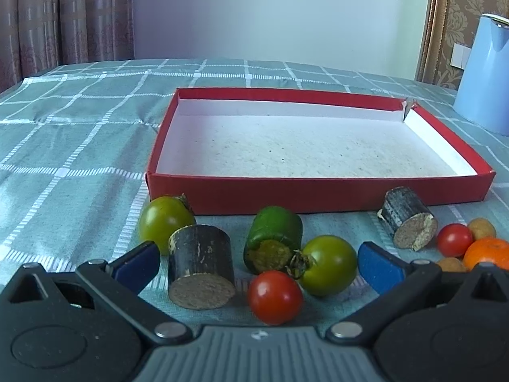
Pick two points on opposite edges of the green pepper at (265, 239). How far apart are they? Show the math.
True size ≈ 2.7 cm
Endpoints: (248, 233), (295, 250)
Size in the image = √((295 - 248)² + (250 - 233)²) = 50 px
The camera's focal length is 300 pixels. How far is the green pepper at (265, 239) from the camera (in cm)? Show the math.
Distance = focal length × true size / size in the image = 300 × 2.7 / 50 = 16.2 cm
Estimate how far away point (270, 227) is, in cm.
16.1
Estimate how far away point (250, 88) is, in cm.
35.0
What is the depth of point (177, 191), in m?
0.19
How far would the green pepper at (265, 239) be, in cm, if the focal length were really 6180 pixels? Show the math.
Distance = focal length × true size / size in the image = 6180 × 2.7 / 50 = 333.7 cm
